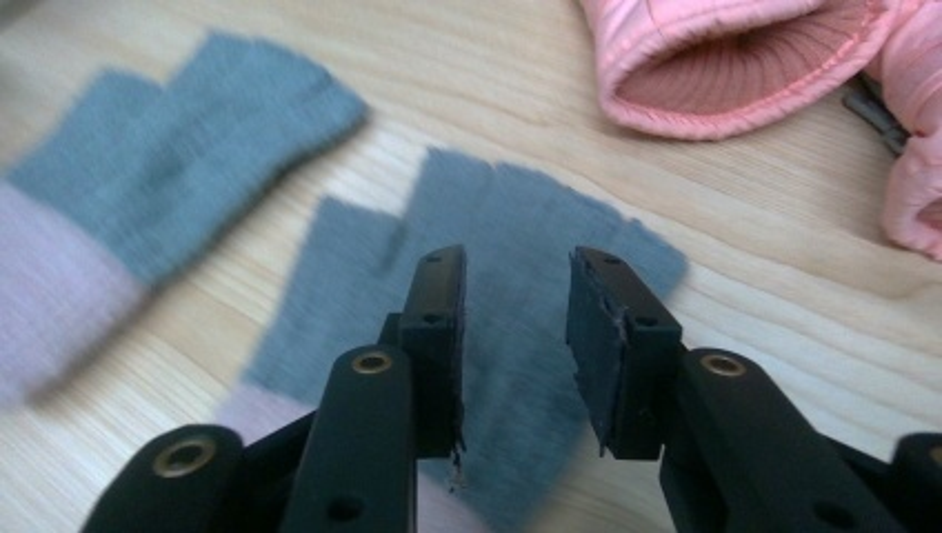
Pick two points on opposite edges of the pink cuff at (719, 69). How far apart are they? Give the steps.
True span ≈ 8.7 cm
Edge pixels: (598, 69), (858, 69)
Span in pixels = 858 − 598 = 260 px
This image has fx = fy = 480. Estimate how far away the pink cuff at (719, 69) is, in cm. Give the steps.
Distance from the camera = focal length × true span / span in pixels = 480 × 8.7 / 260 = 16.1 cm
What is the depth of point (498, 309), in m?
0.150
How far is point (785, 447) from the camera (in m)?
0.053
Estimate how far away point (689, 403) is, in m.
0.064
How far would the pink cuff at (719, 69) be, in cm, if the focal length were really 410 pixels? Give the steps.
Distance from the camera = focal length × true span / span in pixels = 410 × 8.7 / 260 = 13.7 cm
